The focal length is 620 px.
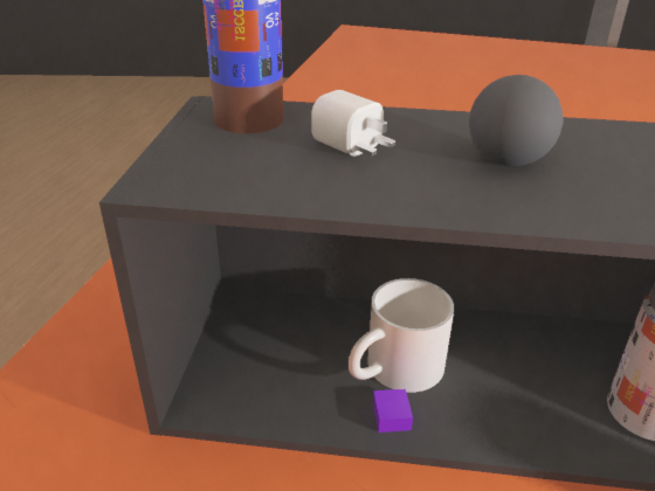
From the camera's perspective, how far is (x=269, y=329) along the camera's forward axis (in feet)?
2.12

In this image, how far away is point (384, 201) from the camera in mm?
420

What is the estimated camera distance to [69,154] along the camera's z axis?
2706 mm

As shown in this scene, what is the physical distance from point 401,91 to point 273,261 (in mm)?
711

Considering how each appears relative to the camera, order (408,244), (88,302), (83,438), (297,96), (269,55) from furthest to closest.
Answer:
1. (297,96)
2. (88,302)
3. (408,244)
4. (83,438)
5. (269,55)

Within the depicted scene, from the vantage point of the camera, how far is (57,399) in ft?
1.90

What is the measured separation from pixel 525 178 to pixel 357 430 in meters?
0.26

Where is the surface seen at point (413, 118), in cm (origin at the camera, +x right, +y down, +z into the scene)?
(7.6, -11.2, 54.1)

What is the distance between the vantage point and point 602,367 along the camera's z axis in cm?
60.6

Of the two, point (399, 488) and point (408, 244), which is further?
point (408, 244)

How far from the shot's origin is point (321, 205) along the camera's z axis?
0.41 m

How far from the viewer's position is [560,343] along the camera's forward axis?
0.64m

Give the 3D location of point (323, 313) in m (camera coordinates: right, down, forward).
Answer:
(-0.005, 0.074, 0.668)

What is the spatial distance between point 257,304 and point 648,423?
391 millimetres

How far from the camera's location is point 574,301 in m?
0.65

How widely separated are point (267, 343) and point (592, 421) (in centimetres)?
31.3

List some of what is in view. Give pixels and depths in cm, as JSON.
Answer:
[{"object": "mug", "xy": [405, 347], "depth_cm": 54.7}, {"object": "plug", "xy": [349, 123], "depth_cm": 45.5}, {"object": "ball", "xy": [516, 119], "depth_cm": 42.3}, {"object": "block", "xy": [392, 410], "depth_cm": 53.8}]

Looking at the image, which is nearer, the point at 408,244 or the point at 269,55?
the point at 269,55
